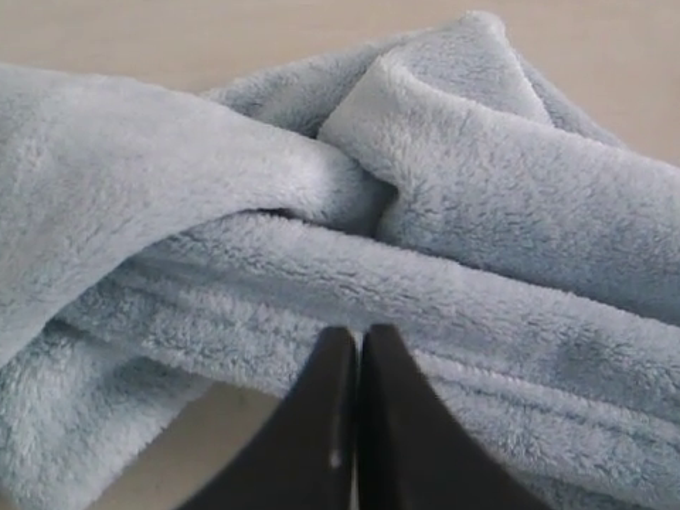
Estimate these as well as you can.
<question>How far off is the surface at [434, 346] from whoever took this picture (cm)? Roughly is fine. Number only.</question>
<answer>18</answer>
<question>Estimate the camera's range to the surface at [160, 333]. I need it in cm. Roughly is fine. Number only.</question>
<answer>18</answer>
<question>Work out how far the surface at [679, 421] is from the camera's viewpoint. I need it in cm. Roughly is fine. Number only.</question>
<answer>18</answer>
<question>Find the distance between the surface at [50, 187] and the camera. I need it in cm. Roughly is fine. Number only.</question>
<answer>16</answer>
<question>Identify the one closer to the camera: the surface at [64, 30] or the surface at [26, 150].</question>
<answer>surface at [26, 150]</answer>
<question>what is distance of the surface at [288, 446] to the camera
I need it in cm. Roughly is fine. Number only.</question>
<answer>8</answer>
<question>How far is the surface at [288, 446] from the surface at [679, 421] (cm)? Roughly is fine. Number only.</question>
<answer>14</answer>
<question>Give me the direct distance from the surface at [434, 346] to the surface at [50, 187]. I need it in cm. Roughly is fine. Number only.</question>
<answer>10</answer>
